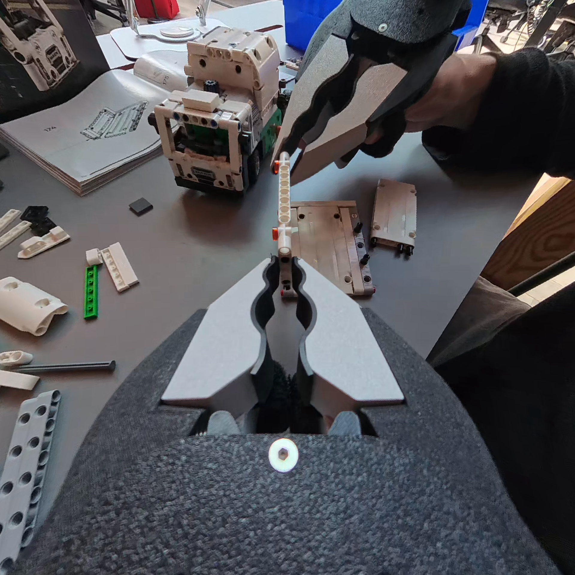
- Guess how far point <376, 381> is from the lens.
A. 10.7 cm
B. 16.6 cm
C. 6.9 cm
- C
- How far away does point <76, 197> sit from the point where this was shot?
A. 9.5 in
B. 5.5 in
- A
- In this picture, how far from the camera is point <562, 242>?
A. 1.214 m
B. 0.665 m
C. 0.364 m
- B
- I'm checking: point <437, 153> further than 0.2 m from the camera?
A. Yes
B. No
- A
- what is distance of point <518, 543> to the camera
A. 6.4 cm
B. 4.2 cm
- B
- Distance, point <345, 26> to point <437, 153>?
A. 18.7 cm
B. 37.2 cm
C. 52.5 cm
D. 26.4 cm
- A
